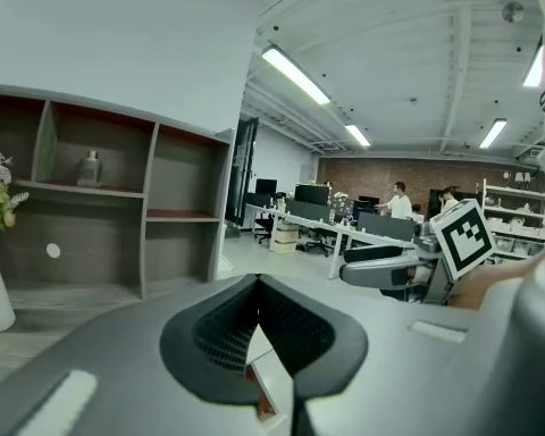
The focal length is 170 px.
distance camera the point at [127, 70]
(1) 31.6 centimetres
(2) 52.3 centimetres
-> 1
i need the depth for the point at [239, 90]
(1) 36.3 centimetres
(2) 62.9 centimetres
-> 2
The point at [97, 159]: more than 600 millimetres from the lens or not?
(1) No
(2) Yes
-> 1
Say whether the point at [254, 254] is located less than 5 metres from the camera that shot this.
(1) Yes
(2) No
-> 1
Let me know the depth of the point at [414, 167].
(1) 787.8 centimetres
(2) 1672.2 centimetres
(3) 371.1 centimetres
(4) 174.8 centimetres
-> 3
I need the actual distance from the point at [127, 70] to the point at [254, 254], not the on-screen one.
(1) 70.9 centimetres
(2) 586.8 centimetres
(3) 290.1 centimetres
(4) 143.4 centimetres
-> 3
